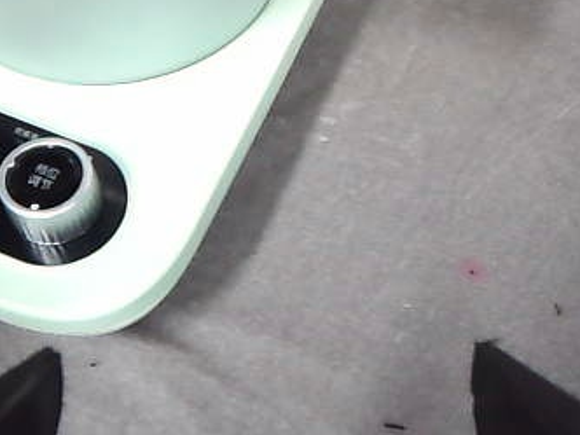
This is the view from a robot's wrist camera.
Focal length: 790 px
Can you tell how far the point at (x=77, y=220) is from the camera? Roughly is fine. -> approximately 27 centimetres
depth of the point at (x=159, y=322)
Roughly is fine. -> approximately 33 centimetres
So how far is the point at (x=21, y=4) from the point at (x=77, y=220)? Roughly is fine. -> approximately 8 centimetres
